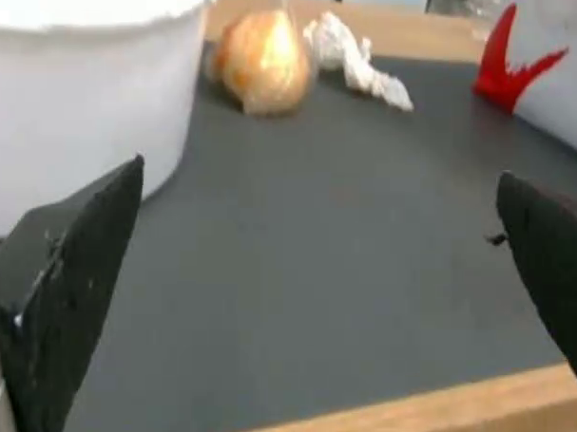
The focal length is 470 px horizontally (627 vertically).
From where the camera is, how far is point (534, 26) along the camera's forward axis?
0.43 metres

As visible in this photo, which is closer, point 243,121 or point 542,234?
point 542,234

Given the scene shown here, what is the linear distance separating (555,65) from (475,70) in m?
0.19

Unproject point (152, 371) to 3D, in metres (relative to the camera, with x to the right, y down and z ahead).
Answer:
(-0.055, 0.046, 0.186)

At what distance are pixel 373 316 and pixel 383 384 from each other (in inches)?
1.31

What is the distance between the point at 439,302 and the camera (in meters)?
0.25

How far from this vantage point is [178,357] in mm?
193

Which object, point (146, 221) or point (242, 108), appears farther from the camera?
point (242, 108)

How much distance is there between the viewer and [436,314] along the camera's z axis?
9.56 inches

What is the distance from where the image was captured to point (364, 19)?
71.6cm

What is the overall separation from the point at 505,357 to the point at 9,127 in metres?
0.24

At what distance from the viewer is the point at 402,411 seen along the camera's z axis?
0.643 feet

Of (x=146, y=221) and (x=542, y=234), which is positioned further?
(x=146, y=221)

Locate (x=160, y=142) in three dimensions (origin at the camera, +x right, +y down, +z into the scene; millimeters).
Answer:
(-70, -30, 251)

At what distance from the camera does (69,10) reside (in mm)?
341

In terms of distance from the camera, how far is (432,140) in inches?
16.01

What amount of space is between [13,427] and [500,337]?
0.734 ft
